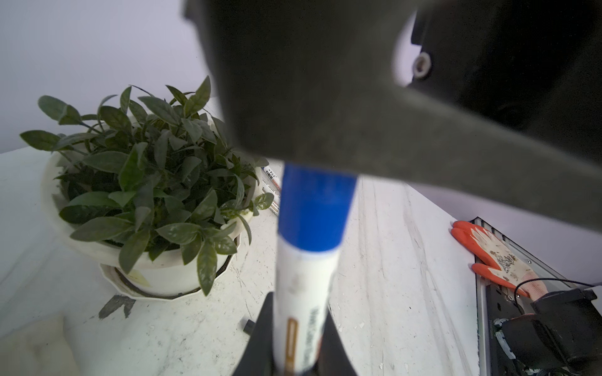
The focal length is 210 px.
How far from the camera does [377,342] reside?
0.30 meters

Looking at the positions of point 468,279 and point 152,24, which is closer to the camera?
point 152,24

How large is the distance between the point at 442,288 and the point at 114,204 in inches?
19.55

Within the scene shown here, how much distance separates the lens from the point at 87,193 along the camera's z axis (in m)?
0.13

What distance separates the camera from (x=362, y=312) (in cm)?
31.7

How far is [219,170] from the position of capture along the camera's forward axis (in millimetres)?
190

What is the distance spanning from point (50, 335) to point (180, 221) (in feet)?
0.63

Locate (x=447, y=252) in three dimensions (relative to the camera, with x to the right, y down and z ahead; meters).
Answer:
(0.332, 0.137, 0.461)

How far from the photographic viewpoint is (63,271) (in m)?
0.24

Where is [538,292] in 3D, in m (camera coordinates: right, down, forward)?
(0.503, 0.209, 0.438)

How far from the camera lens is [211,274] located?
4.95 inches

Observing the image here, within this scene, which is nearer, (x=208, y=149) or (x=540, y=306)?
(x=208, y=149)

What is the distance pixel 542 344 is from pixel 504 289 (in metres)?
0.16

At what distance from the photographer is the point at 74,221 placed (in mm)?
144

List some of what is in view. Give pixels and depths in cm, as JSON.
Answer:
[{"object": "potted plant", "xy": [146, 182], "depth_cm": 13.5}]

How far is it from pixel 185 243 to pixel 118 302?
7.44 inches

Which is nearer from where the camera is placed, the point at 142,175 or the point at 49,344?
the point at 142,175

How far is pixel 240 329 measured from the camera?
25.6 centimetres
